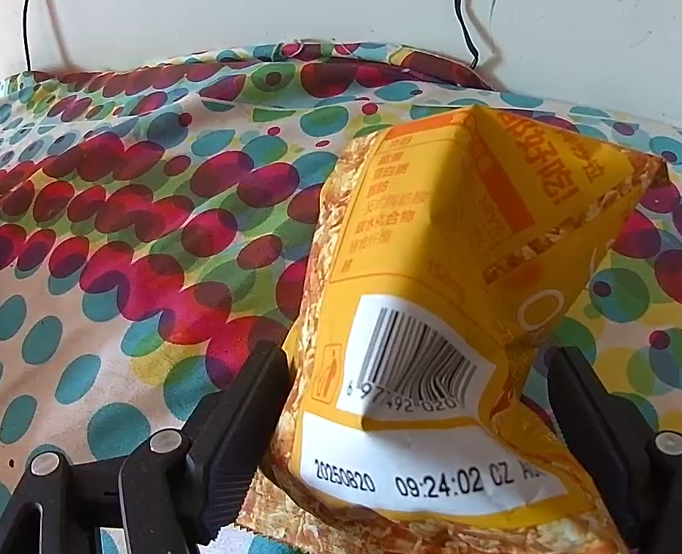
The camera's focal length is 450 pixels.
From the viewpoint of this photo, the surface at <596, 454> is 7 centimetres away.
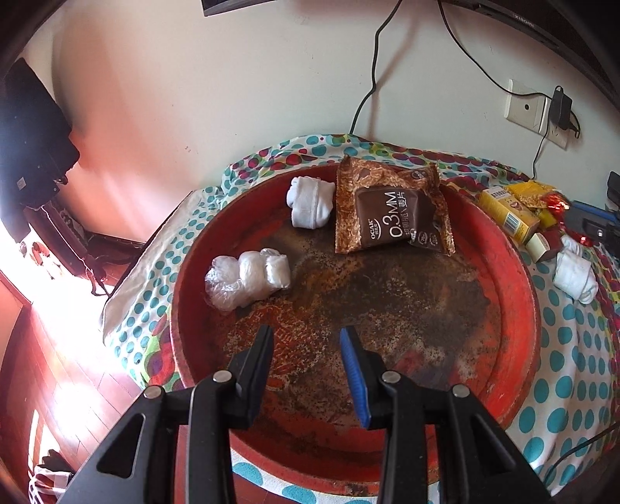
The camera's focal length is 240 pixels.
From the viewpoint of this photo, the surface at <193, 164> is 58 centimetres away.
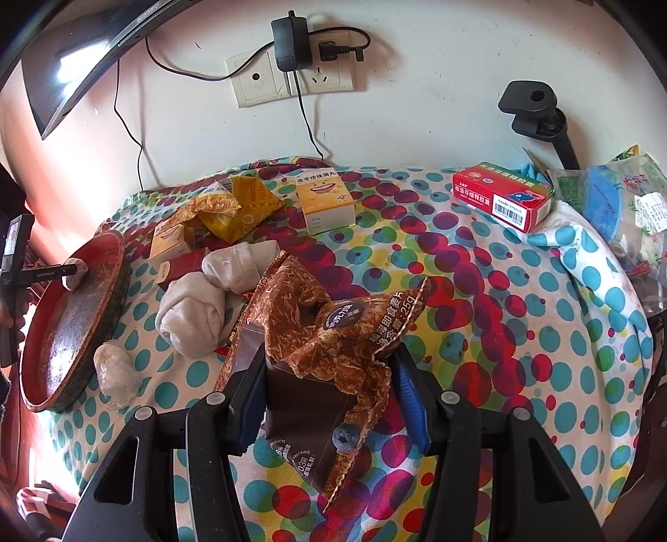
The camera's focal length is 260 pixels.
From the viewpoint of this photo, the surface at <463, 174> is 25 centimetres away.
